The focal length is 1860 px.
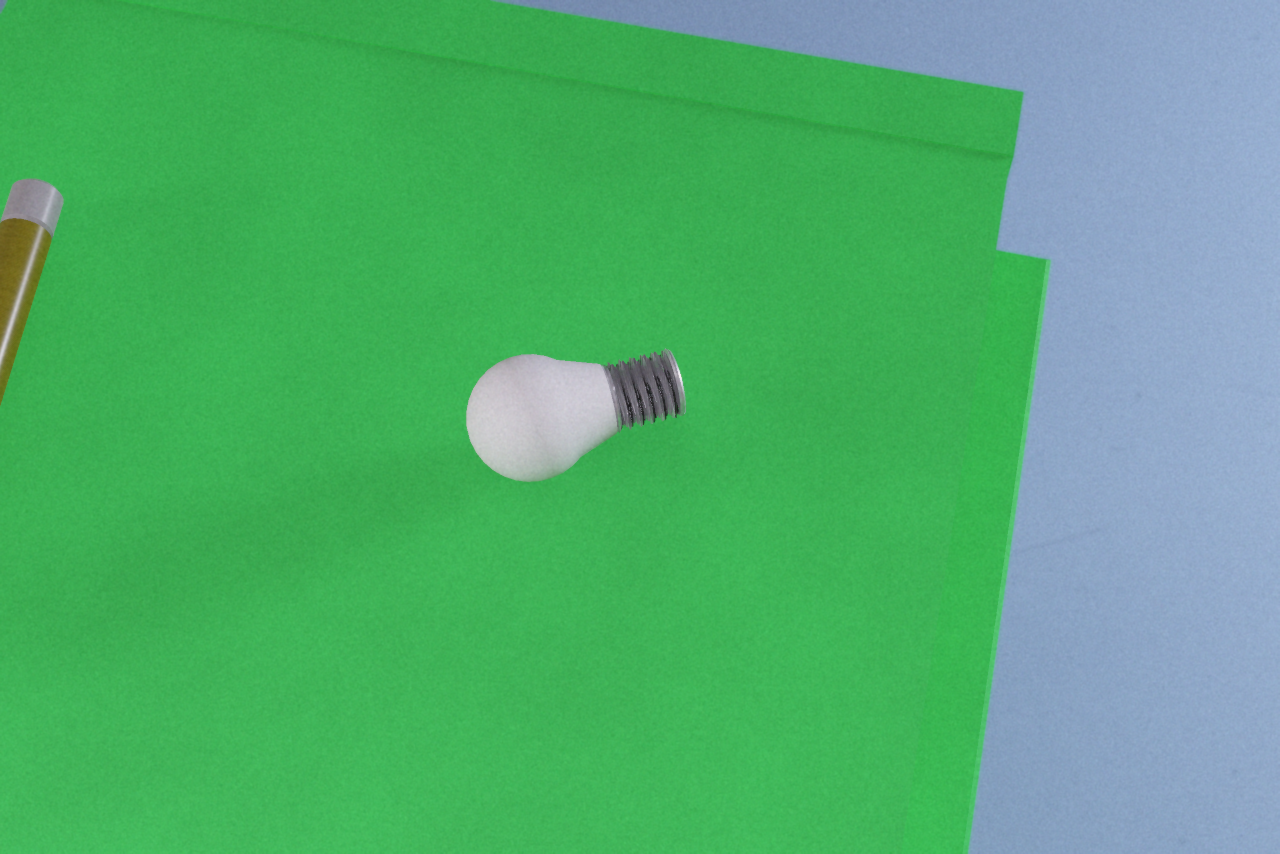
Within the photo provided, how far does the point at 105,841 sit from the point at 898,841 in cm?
12.1

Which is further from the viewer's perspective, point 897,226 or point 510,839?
point 897,226

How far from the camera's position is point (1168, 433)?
0.798 m

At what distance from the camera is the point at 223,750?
0.290m

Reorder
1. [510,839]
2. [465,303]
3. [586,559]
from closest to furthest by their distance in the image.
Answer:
[510,839]
[586,559]
[465,303]

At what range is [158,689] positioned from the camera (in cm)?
29.5

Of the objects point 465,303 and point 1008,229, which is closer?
point 465,303

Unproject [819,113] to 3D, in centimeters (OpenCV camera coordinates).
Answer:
(3.4, -5.9, 35.2)

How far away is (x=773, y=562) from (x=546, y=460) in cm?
4.1

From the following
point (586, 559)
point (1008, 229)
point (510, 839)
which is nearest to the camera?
point (510, 839)

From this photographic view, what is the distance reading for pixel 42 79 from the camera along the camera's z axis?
35.6 cm

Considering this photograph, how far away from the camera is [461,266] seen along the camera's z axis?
1.099ft

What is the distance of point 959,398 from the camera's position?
0.321m

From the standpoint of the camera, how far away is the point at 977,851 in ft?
2.320

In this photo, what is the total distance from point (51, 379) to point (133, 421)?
1.8 centimetres

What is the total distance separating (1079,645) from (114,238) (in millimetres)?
508

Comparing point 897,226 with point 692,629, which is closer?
point 692,629

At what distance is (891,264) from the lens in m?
0.335

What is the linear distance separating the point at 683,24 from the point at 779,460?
63.0 cm

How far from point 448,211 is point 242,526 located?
0.235 feet

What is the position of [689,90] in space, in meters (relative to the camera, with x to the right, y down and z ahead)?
(0.009, -0.064, 0.354)

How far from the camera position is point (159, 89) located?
13.99 inches

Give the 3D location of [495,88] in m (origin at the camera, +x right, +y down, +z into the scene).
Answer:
(-0.028, -0.065, 0.355)
